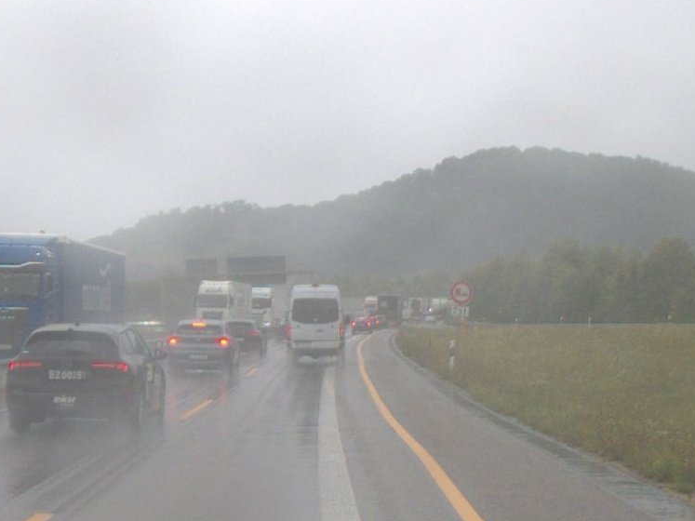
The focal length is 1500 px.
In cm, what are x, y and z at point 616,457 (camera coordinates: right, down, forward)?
(327, 229, 1825)

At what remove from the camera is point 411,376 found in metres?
48.1

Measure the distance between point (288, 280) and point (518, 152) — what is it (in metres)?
8.29

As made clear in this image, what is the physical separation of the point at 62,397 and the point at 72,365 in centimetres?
41

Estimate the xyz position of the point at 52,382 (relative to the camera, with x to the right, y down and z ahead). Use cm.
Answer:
(-370, 146, 1877)

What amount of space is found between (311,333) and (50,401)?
104ft

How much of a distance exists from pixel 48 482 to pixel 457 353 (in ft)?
89.1

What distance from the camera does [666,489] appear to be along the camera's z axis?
14620 millimetres

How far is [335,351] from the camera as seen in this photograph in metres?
50.0

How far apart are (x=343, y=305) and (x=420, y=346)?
274 centimetres

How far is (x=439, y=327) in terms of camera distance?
4815 centimetres

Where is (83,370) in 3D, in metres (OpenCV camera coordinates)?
(-3.31, 1.32, 18.75)

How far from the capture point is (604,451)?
19003mm

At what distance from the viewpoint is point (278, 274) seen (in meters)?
48.2

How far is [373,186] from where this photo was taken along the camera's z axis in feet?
159

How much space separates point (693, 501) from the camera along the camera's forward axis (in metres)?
13.7

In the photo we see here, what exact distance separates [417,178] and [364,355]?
570 cm

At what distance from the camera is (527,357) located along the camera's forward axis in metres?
47.8
